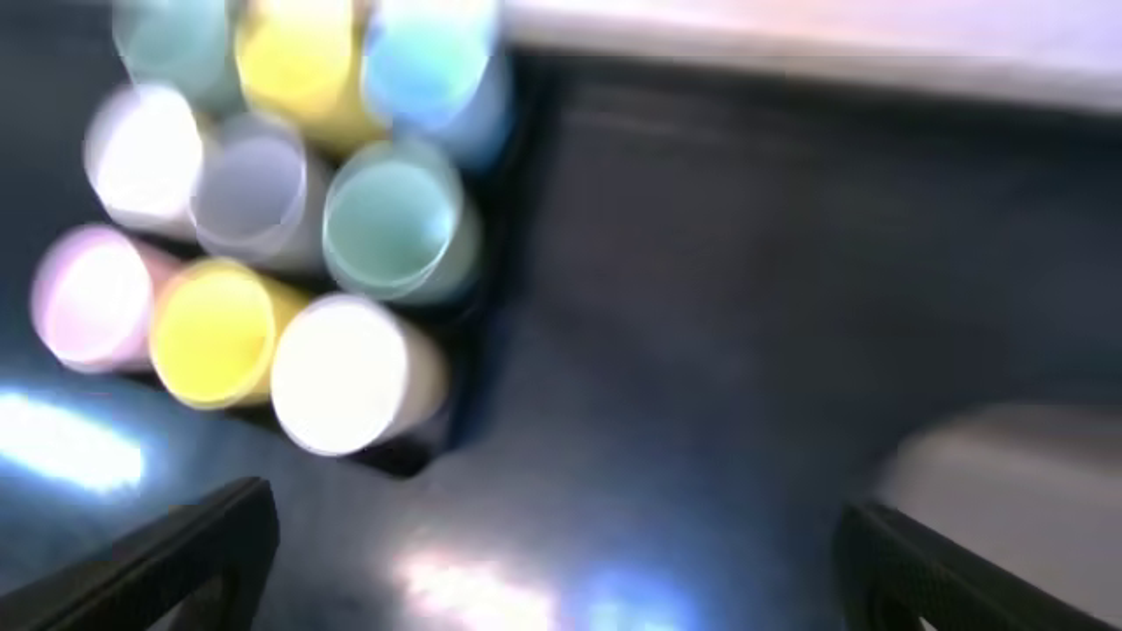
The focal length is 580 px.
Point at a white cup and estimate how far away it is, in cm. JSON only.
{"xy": [353, 375], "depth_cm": 28.4}
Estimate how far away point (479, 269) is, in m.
0.334
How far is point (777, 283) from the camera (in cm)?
33.1
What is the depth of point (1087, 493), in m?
0.290
